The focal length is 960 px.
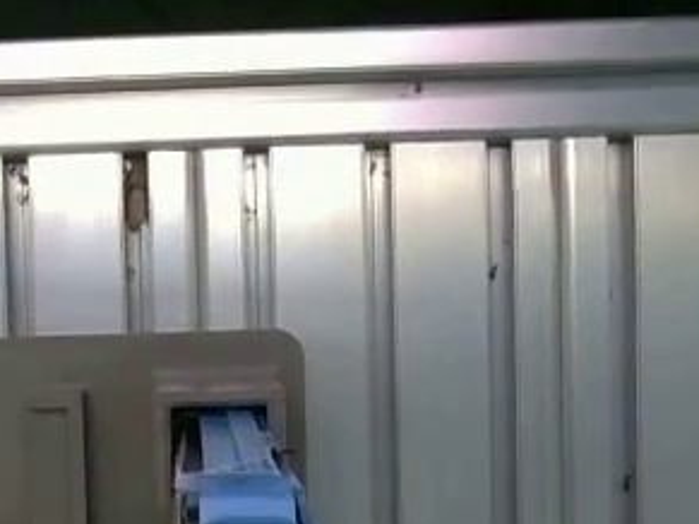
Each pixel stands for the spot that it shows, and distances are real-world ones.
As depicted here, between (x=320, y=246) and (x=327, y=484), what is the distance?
0.260 ft

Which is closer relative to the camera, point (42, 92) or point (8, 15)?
point (42, 92)

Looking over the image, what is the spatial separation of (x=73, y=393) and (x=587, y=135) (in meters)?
0.188

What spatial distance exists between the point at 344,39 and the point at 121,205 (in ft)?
0.299

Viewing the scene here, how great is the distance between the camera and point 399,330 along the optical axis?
0.324 metres

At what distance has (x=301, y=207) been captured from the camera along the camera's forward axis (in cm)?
32.0

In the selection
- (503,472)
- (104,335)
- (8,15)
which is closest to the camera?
(104,335)

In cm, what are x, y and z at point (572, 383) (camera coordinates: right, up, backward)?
(7.3, -4.1, -33.2)

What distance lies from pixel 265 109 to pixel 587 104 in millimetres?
105

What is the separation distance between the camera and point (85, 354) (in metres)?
0.300

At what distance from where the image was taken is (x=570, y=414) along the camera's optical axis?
0.332 meters

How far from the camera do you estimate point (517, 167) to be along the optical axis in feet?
1.082

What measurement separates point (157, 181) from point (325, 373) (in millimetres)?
85

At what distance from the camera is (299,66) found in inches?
12.56

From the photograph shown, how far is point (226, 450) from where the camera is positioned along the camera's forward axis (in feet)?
0.686

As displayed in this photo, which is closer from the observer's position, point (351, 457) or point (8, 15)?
point (351, 457)

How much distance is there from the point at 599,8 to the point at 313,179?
96.7 cm

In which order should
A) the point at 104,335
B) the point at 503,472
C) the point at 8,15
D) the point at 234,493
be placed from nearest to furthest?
the point at 234,493, the point at 104,335, the point at 503,472, the point at 8,15

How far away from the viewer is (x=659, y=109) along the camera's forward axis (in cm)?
33.5

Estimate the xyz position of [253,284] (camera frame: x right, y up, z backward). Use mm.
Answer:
(-32, -8, -318)

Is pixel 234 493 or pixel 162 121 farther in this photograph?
pixel 162 121

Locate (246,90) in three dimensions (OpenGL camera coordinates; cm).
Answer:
(-3.5, 5.7, -31.8)

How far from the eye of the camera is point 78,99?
311 millimetres
